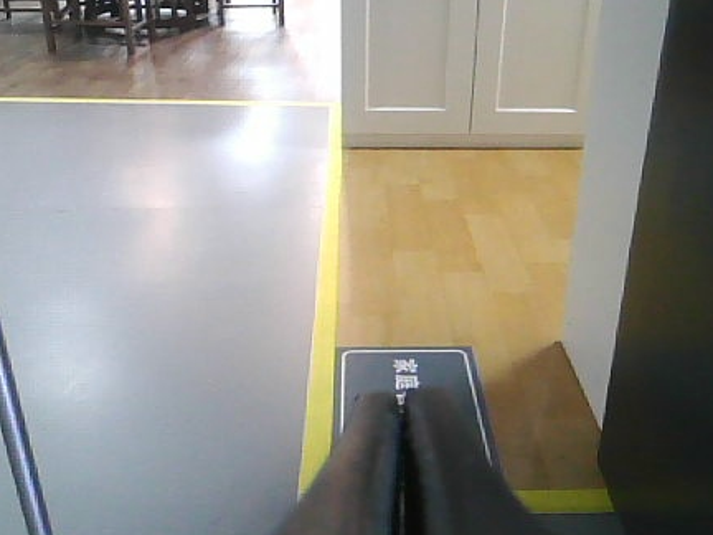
(1) What's the z-distance of the surface at column 357, row 126 from the camera? Give it in cm. Round it.
Solution: Looks like 322 centimetres.
(2) Please report the distance between the lens and the surface at column 322, row 276. Give it in cm. Round it.
Solution: Close to 213 centimetres.
(3) Depth reading at the surface at column 400, row 78? Give it in cm. Round it.
Solution: About 314 centimetres from the camera.
(4) Which object has the greater depth, the surface at column 505, row 111 or the surface at column 558, row 307?
Solution: My answer is the surface at column 505, row 111.
(5) Please report the distance between the lens and the surface at column 218, row 169. Give it in cm. Round it.
Solution: Roughly 290 centimetres.
(6) I want to know how far the surface at column 548, row 52 is from the camera. Give it in cm. Round it.
Solution: I'd estimate 309 centimetres.
